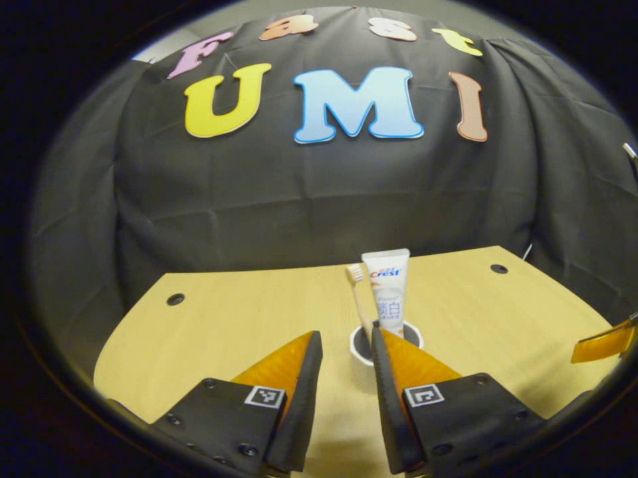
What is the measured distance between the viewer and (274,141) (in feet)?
2.01

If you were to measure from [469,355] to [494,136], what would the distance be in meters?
0.76

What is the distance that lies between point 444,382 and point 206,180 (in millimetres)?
786

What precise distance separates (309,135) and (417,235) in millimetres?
510

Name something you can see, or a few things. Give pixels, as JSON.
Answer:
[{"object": "white cup", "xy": [361, 350]}]

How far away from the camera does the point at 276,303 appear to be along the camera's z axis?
17.66 inches

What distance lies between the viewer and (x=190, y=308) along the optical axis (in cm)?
42.6

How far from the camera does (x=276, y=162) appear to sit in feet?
2.05

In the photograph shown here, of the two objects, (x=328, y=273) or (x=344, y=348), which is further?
(x=328, y=273)

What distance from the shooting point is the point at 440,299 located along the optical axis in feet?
1.25

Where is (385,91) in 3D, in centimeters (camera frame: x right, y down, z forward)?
(19.7, -55.4, 51.3)

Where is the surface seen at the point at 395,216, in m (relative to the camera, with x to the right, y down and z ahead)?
(0.240, -0.082, 0.641)

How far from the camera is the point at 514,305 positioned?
288 millimetres

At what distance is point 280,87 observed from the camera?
562mm

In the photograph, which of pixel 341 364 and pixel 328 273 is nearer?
pixel 341 364

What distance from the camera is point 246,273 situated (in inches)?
23.64

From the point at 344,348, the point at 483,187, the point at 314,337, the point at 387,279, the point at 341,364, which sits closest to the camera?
the point at 314,337

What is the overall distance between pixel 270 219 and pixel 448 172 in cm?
60.0
